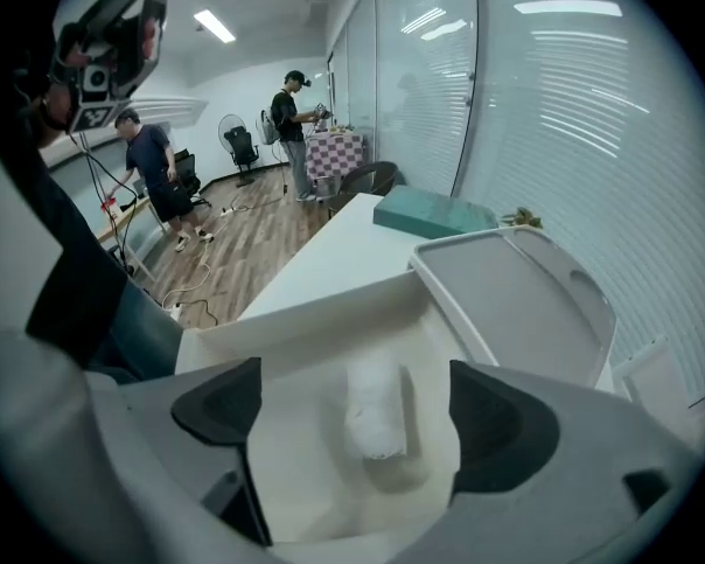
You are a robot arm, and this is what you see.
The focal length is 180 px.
Along the camera's viewing axis, the open white box at (315, 314) is 16 centimeters out.
The photo places the spot at pixel (250, 225) at a depth of 195 centimeters.
Going straight from the spot at pixel (426, 262) to the spot at pixel (250, 225) covers 234 centimeters.
